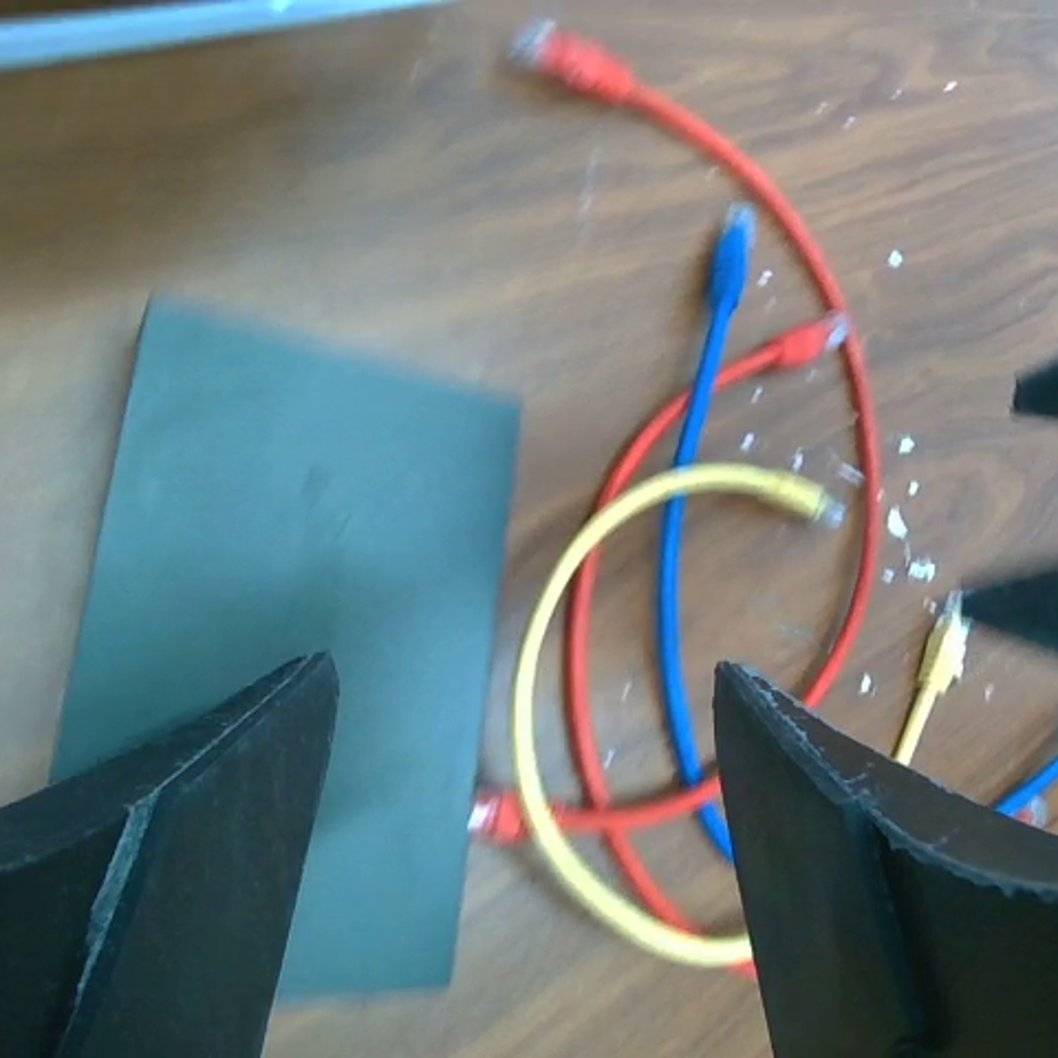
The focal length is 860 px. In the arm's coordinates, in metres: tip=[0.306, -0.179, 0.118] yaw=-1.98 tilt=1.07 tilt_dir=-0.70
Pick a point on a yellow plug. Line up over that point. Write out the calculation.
Yellow plug: pixel (944, 655)
Spot straight below the gripper: (384, 674)
Gap right in the picture ~ 0.245 m
Gap up in the picture ~ 0.008 m
Picture right, in the arm's axes = (cos(yaw), sin(yaw)) = (cos(-1.98), sin(-1.98)) = (-0.398, -0.917)
Picture up, in the arm's axes = (-sin(yaw), cos(yaw)) = (0.917, -0.398)
Move = gap right * picture right + gap up * picture up = 0.245 * (-0.398, -0.917) + 0.008 * (0.917, -0.398) = (-0.090, -0.228) m
Goal = tip + move = (0.306, -0.179) + (-0.090, -0.228) = (0.216, -0.407) m
Distance to move = sqrt((-0.090)**2 + (-0.228)**2) = 0.245 m
Lined up to begin with (within 0.02 m)? 0.245 >= 0.02, so no
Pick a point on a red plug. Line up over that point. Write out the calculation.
Red plug: pixel (547, 49)
Spot straight below the gripper: (384, 674)
Gap right in the picture ~ 0.052 m
Gap up in the picture ~ 0.209 m
Picture right, in the arm's axes = (cos(yaw), sin(yaw)) = (cos(-1.98), sin(-1.98)) = (-0.398, -0.917)
Picture up, in the arm's axes = (-sin(yaw), cos(yaw)) = (0.917, -0.398)
Move = gap right * picture right + gap up * picture up = 0.052 * (-0.398, -0.917) + 0.209 * (0.917, -0.398) = (0.171, -0.131) m
Goal = tip + move = (0.306, -0.179) + (0.171, -0.131) = (0.477, -0.310) m
Distance to move = sqrt(0.171**2 + (-0.131)**2) = 0.215 m
Lined up to begin with (within 0.02 m)? 0.215 >= 0.02, so no
